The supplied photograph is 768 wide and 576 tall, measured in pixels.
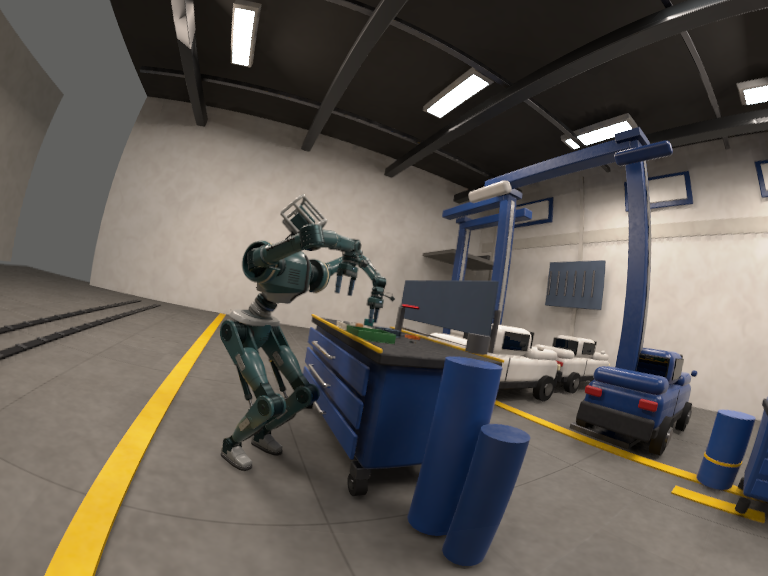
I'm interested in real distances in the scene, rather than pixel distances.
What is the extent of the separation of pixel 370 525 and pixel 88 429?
4.936 ft

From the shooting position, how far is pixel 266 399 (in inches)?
47.38

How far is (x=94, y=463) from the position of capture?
800 millimetres

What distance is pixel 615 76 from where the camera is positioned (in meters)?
3.354

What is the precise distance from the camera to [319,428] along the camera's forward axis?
79.64 inches

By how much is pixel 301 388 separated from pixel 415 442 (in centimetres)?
61.8

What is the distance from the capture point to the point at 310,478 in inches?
53.52

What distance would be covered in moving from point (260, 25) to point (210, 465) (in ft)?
20.224

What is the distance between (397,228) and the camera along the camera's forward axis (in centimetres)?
891.8

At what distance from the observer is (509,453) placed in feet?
2.775

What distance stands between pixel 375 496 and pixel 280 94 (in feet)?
22.902

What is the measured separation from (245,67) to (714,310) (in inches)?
406.95

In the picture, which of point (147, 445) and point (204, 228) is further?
point (204, 228)

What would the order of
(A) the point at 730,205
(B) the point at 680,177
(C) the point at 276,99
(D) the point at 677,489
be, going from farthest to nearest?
(C) the point at 276,99, (B) the point at 680,177, (A) the point at 730,205, (D) the point at 677,489

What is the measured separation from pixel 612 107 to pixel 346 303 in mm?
7779

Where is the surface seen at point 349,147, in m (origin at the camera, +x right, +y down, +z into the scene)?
(-0.975, -3.971, 8.240)

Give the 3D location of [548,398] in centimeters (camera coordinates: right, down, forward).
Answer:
(225.1, 151.2, 371.1)

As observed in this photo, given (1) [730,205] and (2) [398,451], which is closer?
(2) [398,451]

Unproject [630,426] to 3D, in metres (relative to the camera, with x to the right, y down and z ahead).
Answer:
(2.033, 1.142, 1.850)

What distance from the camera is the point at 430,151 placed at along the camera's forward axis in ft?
22.169

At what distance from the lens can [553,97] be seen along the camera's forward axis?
4528mm

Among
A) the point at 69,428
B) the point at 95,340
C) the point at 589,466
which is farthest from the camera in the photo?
the point at 95,340

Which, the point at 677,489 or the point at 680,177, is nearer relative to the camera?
the point at 677,489
